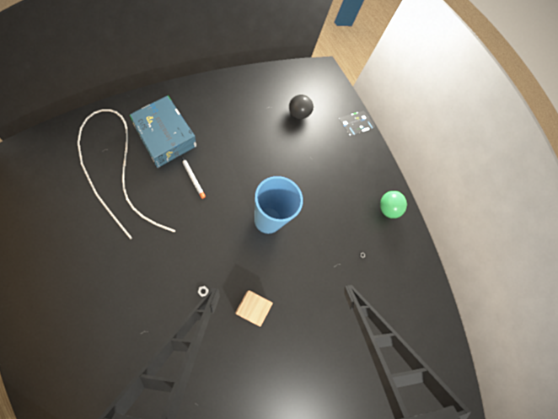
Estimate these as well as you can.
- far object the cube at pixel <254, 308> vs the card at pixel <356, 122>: the card
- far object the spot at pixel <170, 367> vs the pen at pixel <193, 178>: the pen at pixel <193, 178>
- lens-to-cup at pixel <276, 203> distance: 52.1 centimeters
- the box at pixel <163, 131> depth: 51.6 centimeters
